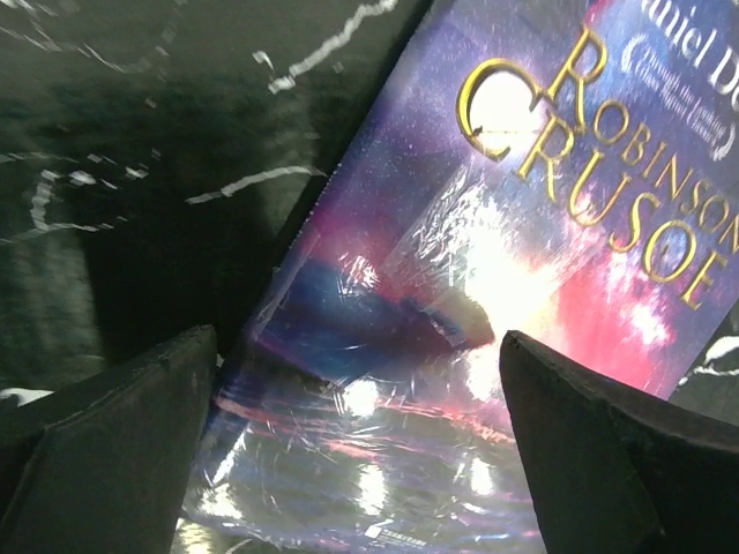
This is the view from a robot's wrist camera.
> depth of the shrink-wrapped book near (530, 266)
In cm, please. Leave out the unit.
16
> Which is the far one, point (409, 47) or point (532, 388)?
point (409, 47)
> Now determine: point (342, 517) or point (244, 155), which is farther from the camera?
point (342, 517)
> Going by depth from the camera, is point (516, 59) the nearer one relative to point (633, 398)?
no
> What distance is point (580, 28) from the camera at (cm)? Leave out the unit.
15
